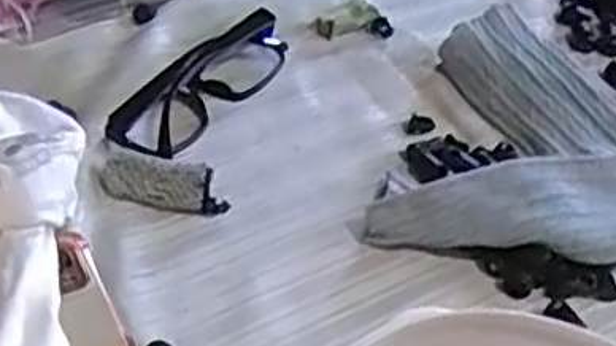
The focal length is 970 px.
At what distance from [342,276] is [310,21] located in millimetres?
211

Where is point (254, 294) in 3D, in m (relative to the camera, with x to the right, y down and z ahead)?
(-0.025, 0.058, 0.459)

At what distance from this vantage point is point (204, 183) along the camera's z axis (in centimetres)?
49.1

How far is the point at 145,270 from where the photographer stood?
461mm

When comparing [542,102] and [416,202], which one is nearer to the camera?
[416,202]

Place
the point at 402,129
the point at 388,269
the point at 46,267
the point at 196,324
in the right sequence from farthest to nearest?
the point at 402,129
the point at 388,269
the point at 196,324
the point at 46,267

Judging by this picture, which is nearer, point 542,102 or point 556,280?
point 556,280

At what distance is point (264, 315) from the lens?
1.483 feet

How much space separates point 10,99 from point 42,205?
0.111m

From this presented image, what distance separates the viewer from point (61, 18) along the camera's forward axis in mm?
590

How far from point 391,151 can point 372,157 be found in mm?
12

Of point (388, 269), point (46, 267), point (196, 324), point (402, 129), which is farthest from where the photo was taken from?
point (402, 129)

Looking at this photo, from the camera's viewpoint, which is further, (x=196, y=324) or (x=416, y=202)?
(x=416, y=202)

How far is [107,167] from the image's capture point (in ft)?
1.652

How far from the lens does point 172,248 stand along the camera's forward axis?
0.475m

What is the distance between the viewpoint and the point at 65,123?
0.477 m

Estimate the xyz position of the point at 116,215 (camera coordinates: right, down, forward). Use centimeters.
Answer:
(-9.8, 2.1, 48.8)

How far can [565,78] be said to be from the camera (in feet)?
1.903

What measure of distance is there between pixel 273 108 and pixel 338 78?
0.167 feet

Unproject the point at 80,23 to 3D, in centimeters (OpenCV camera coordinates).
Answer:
(-14.1, -9.3, 59.1)

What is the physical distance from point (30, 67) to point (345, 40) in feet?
0.648

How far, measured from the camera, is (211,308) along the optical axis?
447 mm

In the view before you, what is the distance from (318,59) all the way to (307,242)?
0.155 metres
